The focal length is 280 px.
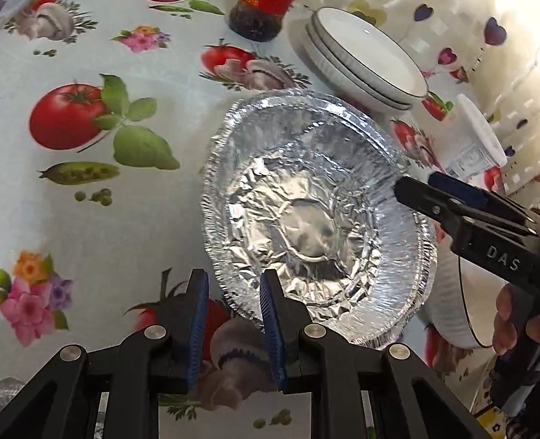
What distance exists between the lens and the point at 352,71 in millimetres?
259

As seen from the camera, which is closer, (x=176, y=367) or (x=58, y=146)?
(x=176, y=367)

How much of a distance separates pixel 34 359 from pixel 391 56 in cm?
47.0

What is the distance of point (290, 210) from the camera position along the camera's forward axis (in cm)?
20.6

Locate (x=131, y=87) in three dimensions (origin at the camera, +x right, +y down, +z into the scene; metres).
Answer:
(-0.110, -0.108, 0.189)

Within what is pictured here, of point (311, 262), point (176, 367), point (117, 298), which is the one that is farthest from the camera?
point (311, 262)

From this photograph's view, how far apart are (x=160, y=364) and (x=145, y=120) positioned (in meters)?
0.176

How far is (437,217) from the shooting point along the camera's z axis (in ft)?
0.508

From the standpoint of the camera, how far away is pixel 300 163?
8.70 inches

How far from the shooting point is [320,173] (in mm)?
227

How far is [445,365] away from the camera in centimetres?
22.1

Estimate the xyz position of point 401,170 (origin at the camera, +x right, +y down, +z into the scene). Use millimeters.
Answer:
(111, -39, 215)

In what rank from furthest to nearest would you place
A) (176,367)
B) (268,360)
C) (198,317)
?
(268,360), (198,317), (176,367)

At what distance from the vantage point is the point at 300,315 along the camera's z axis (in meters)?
0.091

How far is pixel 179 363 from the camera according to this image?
2.73 inches

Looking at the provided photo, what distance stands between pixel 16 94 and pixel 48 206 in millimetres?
118

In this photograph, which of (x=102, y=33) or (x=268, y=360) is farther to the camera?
(x=102, y=33)

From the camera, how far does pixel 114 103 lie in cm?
17.8

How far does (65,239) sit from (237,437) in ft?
0.523

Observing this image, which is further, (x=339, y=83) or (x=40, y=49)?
(x=339, y=83)

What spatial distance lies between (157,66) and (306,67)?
0.176 m

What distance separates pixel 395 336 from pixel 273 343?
0.355ft

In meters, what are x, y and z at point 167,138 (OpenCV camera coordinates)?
(-0.073, -0.059, 0.186)
